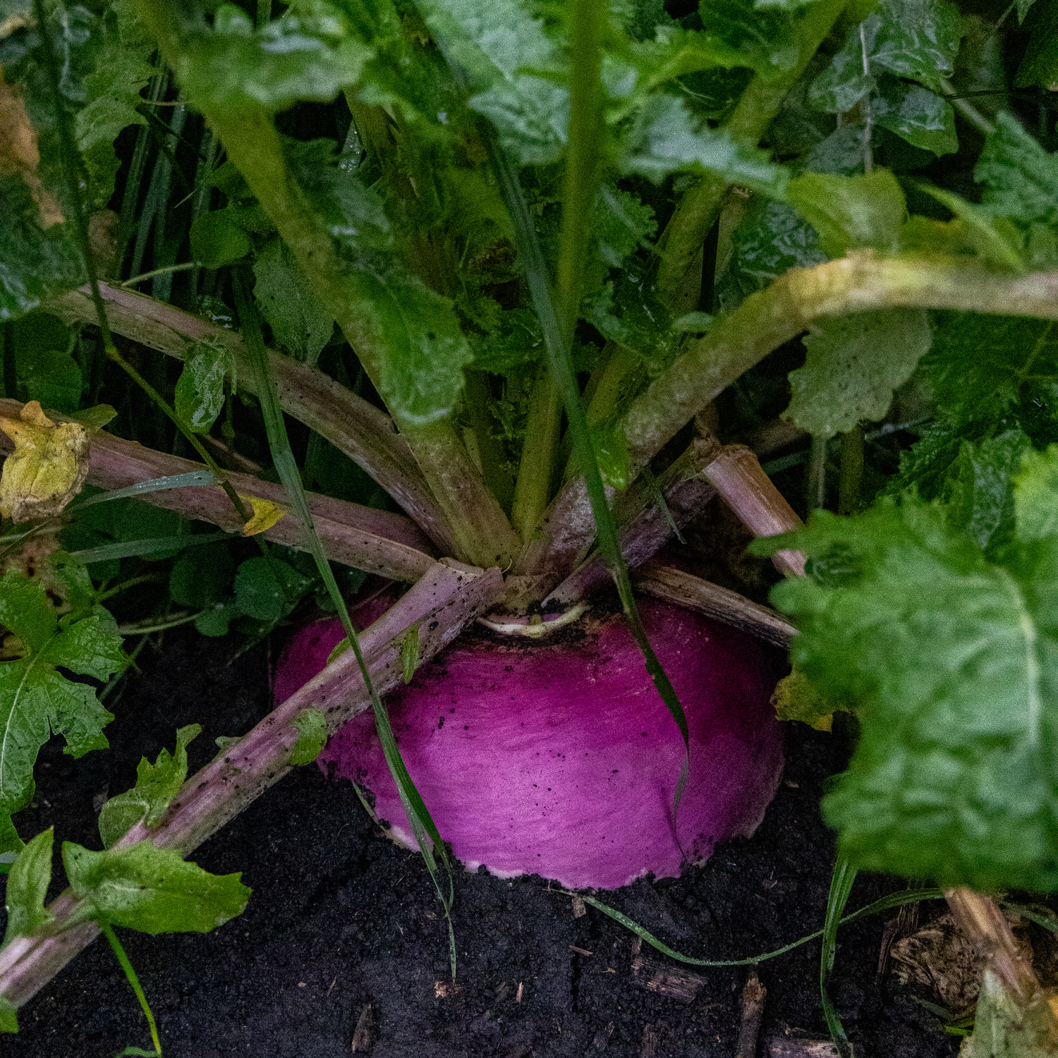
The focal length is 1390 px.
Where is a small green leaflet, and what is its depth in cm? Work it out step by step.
Location: (151, 890)
Opposite edges: (67, 871), (245, 909)
Span in pixels = sqrt((245 - 67)^2 + (909 - 871)^2) = 182 px
True span ≈ 3.2 cm
Distance = focal length * true span / span in pixels = 1390 * 3.2 / 182 = 24.4 cm
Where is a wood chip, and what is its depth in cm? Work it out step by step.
Location: (666, 979)
Opposite edges: (632, 967), (700, 990)
Span in pixels = sqrt((700 - 632)^2 + (990 - 967)^2) = 72 px
True span ≈ 1.4 cm
Distance = focal length * true span / span in pixels = 1390 * 1.4 / 72 = 27.0 cm
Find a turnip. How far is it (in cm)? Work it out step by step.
Location: (571, 747)
Opposite edges: (275, 696), (779, 751)
Span in pixels = sqrt((779 - 275)^2 + (751 - 696)^2) = 507 px
True span ≈ 10.7 cm
Distance = focal length * true span / span in pixels = 1390 * 10.7 / 507 = 29.3 cm
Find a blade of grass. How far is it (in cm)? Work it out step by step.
Location: (332, 592)
Opposite edges: (232, 279), (454, 973)
Span in pixels = sqrt((454 - 232)^2 + (973 - 279)^2) = 729 px
True span ≈ 14.3 cm
Distance = focal length * true span / span in pixels = 1390 * 14.3 / 729 = 27.3 cm
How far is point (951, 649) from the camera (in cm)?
20.0
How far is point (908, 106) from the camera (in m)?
0.26
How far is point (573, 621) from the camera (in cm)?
30.5
